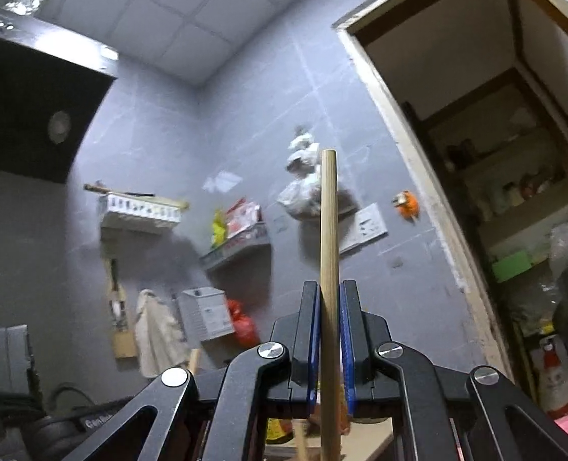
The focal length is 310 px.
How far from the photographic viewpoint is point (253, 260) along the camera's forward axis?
1.08 m

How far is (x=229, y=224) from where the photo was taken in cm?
105.4

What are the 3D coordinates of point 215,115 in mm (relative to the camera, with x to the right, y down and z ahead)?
(-329, -526, 1353)

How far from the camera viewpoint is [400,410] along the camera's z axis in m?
0.06

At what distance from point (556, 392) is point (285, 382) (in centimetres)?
178.3

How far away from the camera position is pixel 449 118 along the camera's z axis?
183.2cm

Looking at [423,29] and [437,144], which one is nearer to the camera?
[423,29]

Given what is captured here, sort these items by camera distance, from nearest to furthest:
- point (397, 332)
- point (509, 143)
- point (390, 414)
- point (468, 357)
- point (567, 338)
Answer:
point (390, 414) → point (468, 357) → point (397, 332) → point (567, 338) → point (509, 143)

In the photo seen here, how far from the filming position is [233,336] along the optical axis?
3.277 feet

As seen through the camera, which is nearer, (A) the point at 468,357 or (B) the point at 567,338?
(A) the point at 468,357

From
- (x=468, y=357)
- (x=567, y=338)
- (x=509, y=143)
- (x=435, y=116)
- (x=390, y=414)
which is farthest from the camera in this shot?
(x=435, y=116)

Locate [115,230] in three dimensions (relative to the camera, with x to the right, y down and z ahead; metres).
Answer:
(-0.528, 0.008, 0.869)

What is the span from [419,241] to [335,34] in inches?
30.92

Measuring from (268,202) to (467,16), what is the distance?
4.761ft

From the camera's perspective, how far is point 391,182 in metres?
0.78

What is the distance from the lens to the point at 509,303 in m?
1.46

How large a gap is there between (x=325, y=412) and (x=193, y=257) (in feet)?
3.36

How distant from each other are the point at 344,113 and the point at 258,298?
2.185ft

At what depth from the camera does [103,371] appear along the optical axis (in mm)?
656

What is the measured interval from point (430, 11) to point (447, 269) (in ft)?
4.24

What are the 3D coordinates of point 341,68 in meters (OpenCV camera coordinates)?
(0.179, -0.536, 0.919)

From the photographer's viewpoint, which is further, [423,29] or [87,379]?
[423,29]

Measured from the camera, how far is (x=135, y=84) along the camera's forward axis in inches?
45.69
